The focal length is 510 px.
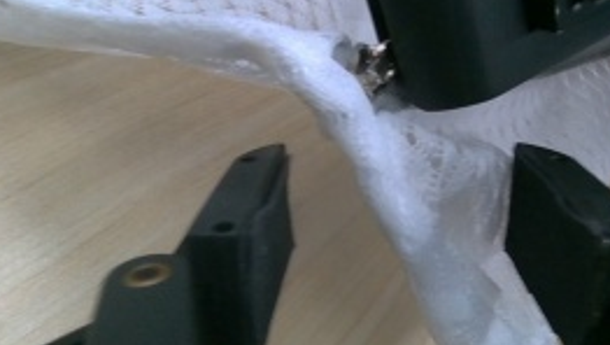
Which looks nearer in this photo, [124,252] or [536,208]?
[536,208]

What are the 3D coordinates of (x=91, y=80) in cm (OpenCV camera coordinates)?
(-5.6, -2.5, 13.9)

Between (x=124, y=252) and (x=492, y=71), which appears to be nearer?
(x=492, y=71)

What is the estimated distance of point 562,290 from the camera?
0.08 meters

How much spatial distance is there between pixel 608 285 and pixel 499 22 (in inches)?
1.60

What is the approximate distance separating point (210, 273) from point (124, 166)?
73 millimetres

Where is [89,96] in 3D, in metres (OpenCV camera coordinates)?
(-0.056, -0.020, 0.137)

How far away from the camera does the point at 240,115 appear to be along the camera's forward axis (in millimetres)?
156

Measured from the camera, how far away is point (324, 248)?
0.494 ft

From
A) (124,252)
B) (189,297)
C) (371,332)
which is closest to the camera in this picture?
(189,297)

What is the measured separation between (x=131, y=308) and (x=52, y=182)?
0.241 feet

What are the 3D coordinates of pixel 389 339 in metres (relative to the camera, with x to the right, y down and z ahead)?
(0.025, 0.049, 0.148)

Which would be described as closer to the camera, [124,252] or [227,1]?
[124,252]

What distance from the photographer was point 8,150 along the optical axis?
0.403 ft

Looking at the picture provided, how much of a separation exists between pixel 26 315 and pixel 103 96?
5.7 cm

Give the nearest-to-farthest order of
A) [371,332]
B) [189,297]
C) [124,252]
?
[189,297] → [124,252] → [371,332]

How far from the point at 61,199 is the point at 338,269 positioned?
0.07 m

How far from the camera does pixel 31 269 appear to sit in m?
0.12

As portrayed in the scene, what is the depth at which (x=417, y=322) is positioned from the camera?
0.15 metres

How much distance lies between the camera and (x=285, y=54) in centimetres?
8.4

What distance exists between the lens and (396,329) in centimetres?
15.0

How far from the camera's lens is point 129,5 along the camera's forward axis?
5.26 inches
